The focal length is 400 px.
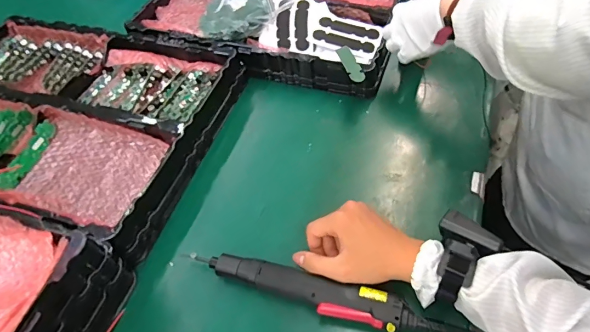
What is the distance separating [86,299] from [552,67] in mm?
532

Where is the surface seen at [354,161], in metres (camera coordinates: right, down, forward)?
(0.089, -0.008, 0.575)

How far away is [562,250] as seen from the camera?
0.630 m

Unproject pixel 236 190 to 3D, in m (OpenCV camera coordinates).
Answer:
(-0.080, 0.032, 0.578)

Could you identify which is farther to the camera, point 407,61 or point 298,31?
point 298,31

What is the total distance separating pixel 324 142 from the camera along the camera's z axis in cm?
60.2

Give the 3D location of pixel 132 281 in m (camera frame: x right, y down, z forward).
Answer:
(-0.192, 0.137, 0.512)

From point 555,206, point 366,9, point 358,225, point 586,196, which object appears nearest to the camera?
point 358,225

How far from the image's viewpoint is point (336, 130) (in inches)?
23.91

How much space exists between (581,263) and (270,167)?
535 millimetres

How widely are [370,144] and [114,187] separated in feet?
1.172

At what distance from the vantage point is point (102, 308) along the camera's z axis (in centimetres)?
46.7

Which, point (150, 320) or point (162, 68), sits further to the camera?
point (162, 68)

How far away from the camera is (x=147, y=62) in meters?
0.672

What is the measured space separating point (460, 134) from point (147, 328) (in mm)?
476

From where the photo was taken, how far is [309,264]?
45.8 cm

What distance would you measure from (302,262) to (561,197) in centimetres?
40.1

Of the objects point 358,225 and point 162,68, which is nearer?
point 358,225

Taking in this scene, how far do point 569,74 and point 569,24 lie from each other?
5.4 cm

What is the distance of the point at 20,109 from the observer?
0.631 m

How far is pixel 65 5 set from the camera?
0.934 m

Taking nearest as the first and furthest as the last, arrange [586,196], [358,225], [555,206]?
[358,225] → [586,196] → [555,206]

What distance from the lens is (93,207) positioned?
538 millimetres
